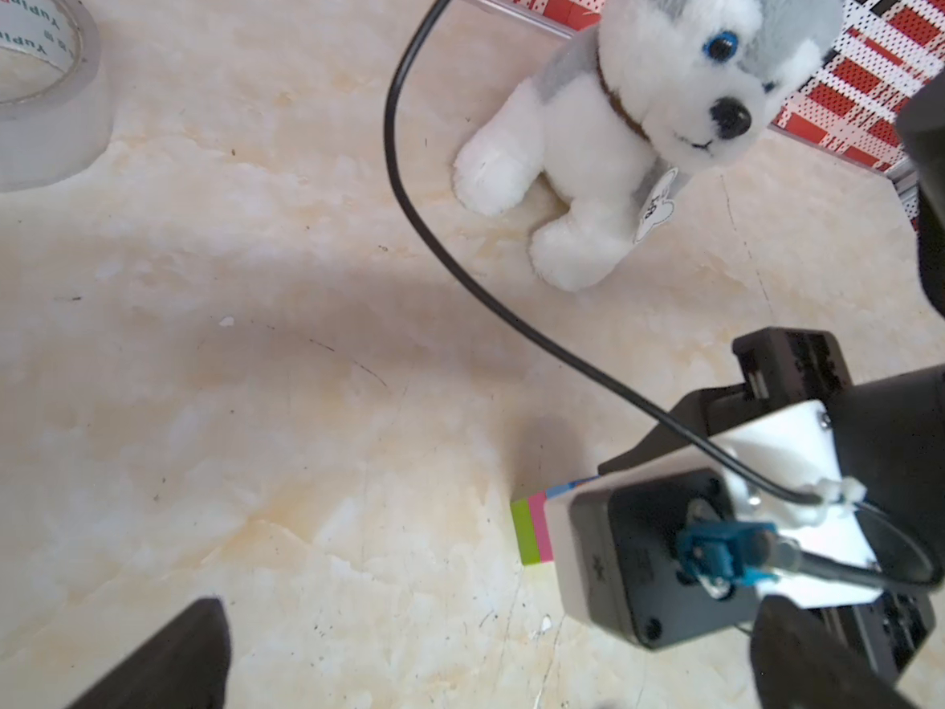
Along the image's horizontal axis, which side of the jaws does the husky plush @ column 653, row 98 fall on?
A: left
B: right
B
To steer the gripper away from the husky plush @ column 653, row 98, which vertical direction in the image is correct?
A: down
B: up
A
